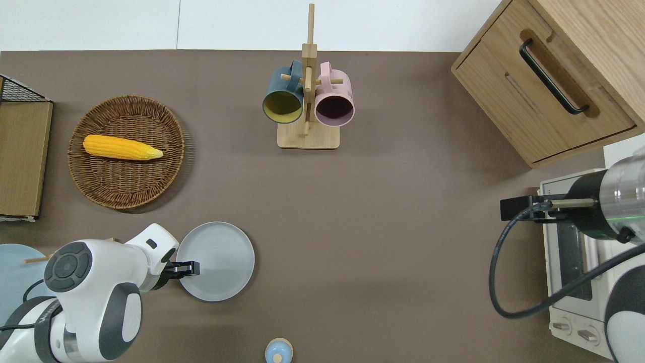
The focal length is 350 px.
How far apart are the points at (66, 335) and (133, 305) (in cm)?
8.6
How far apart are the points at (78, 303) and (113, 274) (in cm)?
5.4
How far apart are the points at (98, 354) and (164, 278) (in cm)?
19.2
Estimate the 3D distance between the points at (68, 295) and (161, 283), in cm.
21.2
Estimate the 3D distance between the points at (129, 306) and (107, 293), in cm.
3.9
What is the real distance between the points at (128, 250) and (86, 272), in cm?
9.3
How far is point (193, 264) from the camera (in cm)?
73.1
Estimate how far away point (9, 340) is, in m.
0.484
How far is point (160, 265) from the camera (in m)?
0.633
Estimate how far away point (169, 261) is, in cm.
70.1
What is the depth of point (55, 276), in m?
0.476
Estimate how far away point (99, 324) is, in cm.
48.9
